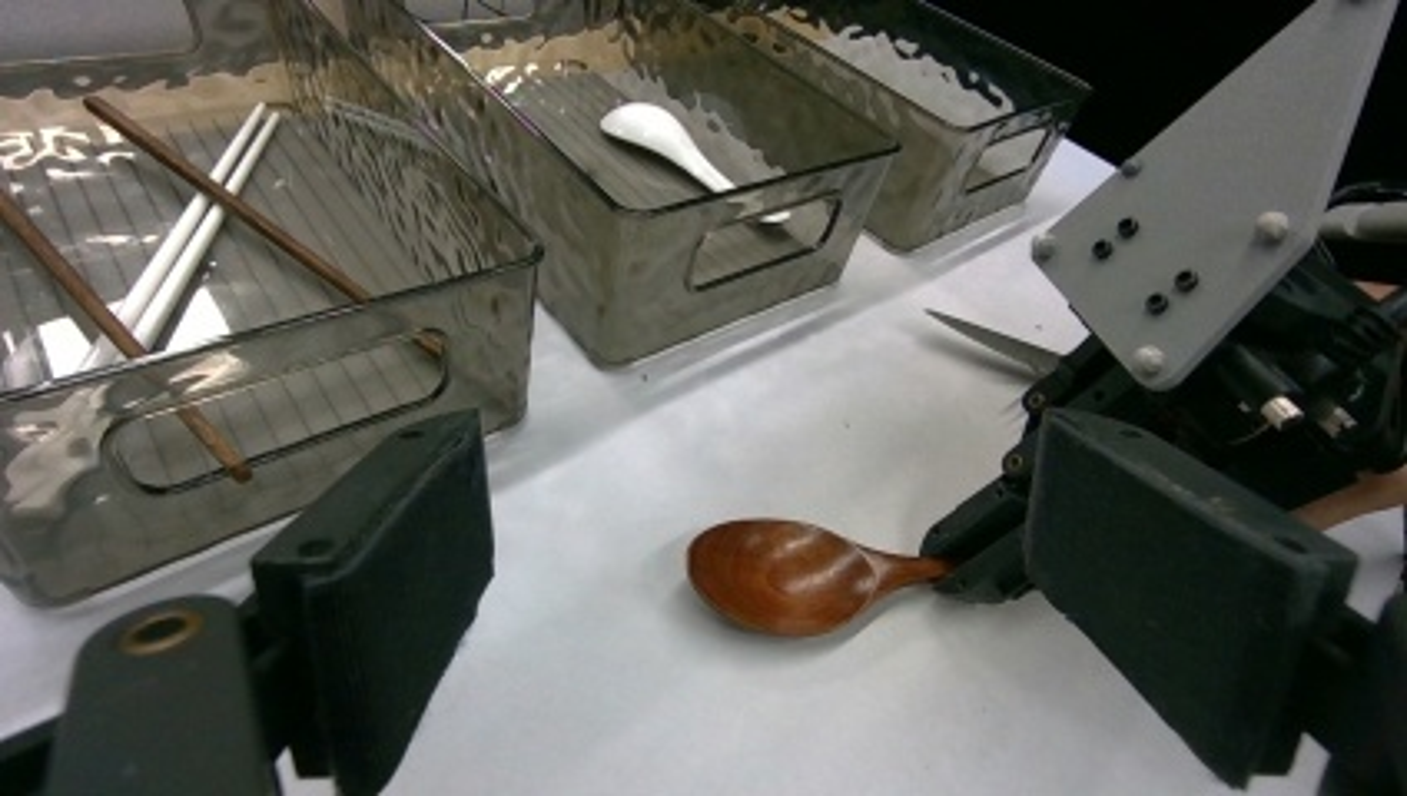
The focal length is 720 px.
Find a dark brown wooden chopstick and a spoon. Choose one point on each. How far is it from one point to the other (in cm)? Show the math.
Dark brown wooden chopstick: pixel (64, 273), depth ≈ 24.9 cm
Spoon: pixel (784, 575), depth ≈ 22.4 cm
Difference in the image plane ≈ 26.7 cm
Depth difference = 24.9 - 22.4 = 2.5 cm
Distance = √(difference in the image plane² + depth difference²) = √(26.7² + 2.5²) = 26.8 cm
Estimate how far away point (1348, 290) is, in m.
0.160
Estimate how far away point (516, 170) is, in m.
0.288
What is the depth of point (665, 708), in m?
0.208
